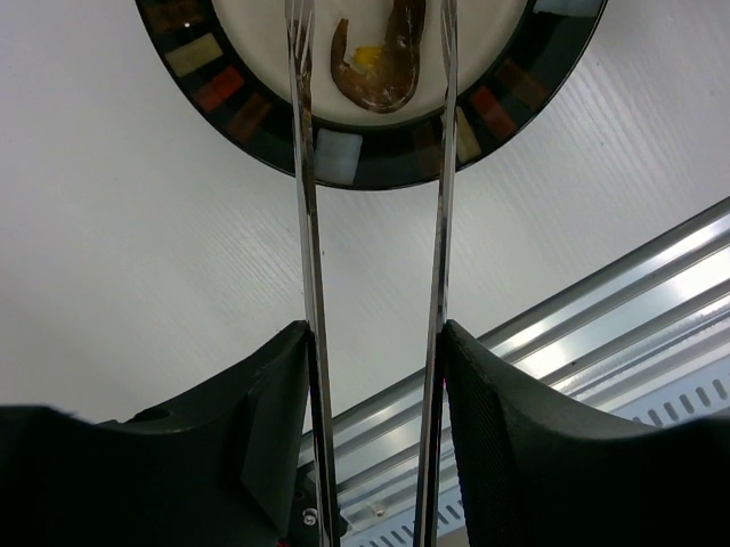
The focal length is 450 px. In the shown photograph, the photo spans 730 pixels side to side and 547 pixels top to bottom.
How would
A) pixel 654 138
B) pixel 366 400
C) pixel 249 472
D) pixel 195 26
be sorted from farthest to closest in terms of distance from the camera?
pixel 366 400 > pixel 654 138 > pixel 195 26 > pixel 249 472

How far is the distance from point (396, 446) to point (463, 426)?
0.24 m

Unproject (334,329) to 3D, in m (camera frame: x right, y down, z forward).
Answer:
(-0.024, 0.038, 0.301)

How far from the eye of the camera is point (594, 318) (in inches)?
11.17

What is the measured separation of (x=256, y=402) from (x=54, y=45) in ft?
0.89

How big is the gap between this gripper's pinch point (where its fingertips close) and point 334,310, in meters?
0.15

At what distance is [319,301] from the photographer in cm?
29.6

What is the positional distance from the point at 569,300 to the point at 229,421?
0.26m

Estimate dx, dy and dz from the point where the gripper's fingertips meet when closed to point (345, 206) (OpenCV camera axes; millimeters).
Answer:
(-16, -60, 119)

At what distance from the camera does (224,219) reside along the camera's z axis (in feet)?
0.91

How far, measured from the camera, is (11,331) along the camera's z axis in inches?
12.62

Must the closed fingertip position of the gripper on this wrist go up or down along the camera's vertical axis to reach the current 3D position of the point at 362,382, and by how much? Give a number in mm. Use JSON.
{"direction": "down", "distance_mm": 57}

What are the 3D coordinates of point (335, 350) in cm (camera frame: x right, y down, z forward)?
(-2.4, 5.2, 30.7)

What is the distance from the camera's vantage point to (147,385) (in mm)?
330

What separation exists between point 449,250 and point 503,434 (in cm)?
20.3

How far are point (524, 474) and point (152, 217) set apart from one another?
0.905 ft

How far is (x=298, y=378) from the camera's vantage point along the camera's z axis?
12.5 centimetres

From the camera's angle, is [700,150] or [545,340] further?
[545,340]

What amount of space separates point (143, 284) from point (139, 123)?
0.10 metres

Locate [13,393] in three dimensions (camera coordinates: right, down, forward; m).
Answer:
(-0.278, 0.093, 0.343)

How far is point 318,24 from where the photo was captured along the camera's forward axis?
22.4 cm

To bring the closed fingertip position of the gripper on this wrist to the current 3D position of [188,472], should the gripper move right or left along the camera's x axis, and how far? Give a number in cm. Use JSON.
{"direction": "left", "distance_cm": 2.4}

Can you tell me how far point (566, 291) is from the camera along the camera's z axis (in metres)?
0.28

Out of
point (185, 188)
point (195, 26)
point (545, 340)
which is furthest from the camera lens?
point (545, 340)

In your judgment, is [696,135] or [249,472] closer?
[249,472]

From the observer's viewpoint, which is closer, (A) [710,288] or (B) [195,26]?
(B) [195,26]

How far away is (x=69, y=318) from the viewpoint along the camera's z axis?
12.31 inches
